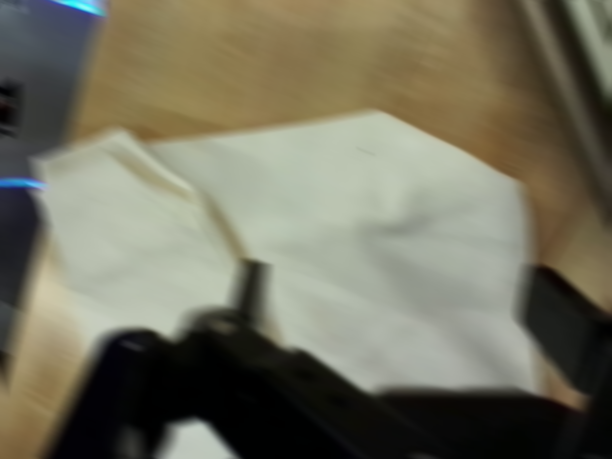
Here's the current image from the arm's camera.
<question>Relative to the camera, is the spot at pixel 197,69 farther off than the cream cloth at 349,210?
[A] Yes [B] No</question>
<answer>A</answer>
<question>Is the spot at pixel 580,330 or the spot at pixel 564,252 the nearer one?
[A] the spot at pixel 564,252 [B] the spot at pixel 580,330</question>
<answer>B</answer>
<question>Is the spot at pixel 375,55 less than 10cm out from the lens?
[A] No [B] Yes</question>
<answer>A</answer>
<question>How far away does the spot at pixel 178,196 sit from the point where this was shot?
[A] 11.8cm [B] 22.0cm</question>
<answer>B</answer>
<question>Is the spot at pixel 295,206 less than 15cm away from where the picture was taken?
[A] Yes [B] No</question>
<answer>B</answer>
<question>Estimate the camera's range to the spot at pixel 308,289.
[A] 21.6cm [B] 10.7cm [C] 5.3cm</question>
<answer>A</answer>
